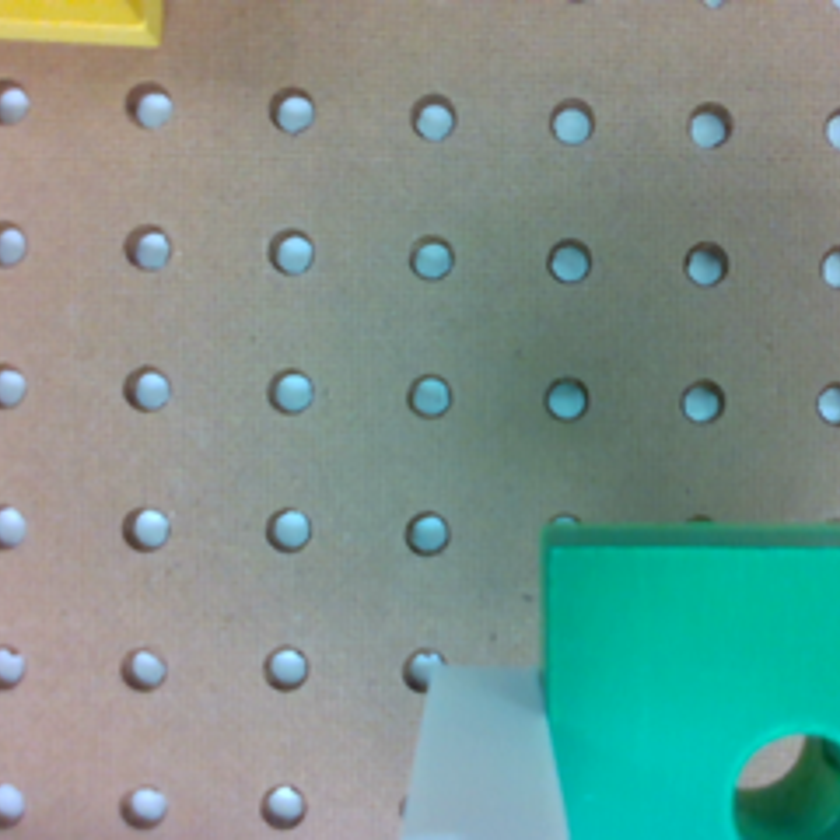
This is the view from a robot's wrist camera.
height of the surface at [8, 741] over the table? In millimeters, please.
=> The surface at [8, 741] is 0mm above the table.
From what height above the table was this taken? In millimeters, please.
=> The lens's height over the table is 198mm.
